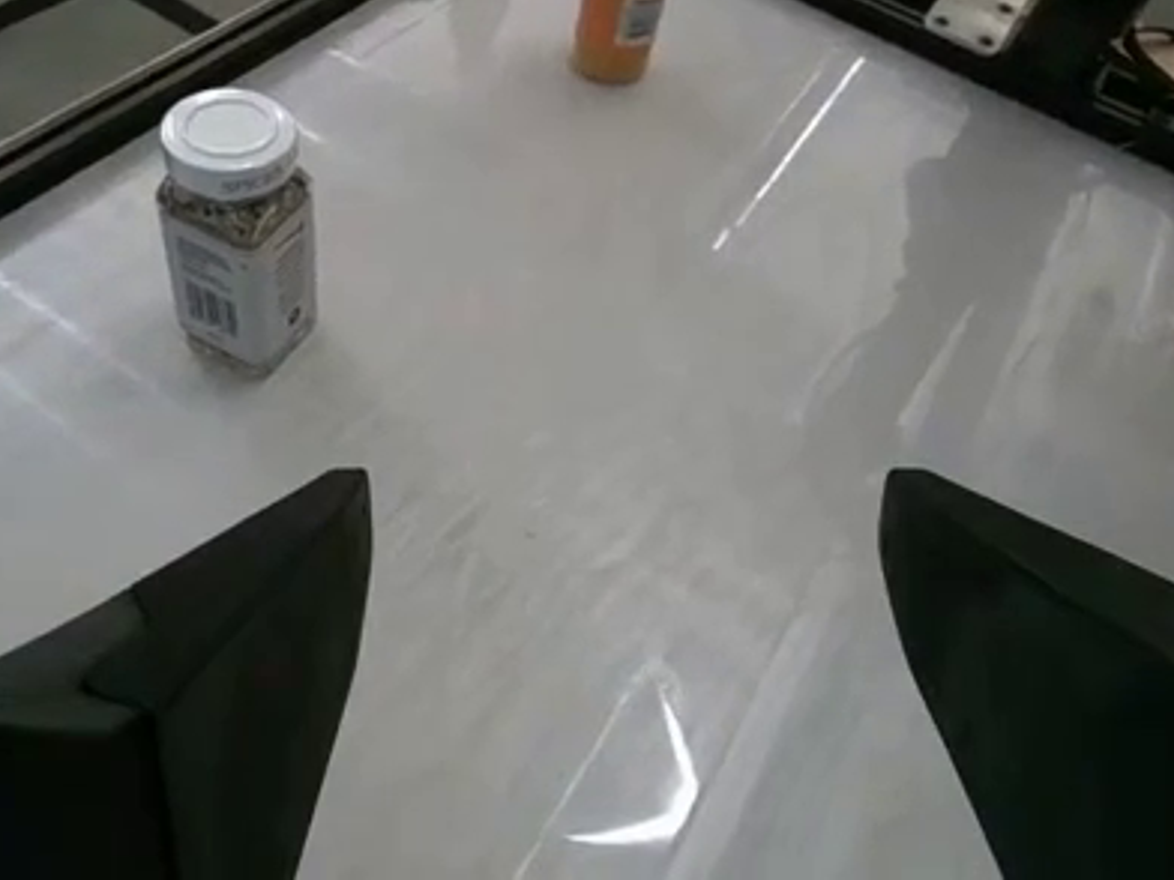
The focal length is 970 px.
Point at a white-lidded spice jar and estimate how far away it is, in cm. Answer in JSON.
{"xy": [232, 196], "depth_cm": 32.4}
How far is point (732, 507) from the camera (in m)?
0.391
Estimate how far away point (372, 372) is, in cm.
40.7
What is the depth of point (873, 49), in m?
0.637
